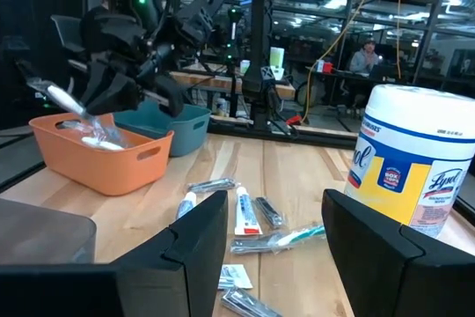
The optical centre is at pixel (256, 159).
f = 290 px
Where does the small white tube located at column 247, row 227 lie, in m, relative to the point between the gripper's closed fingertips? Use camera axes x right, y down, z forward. (-0.020, 0.071, 0.270)
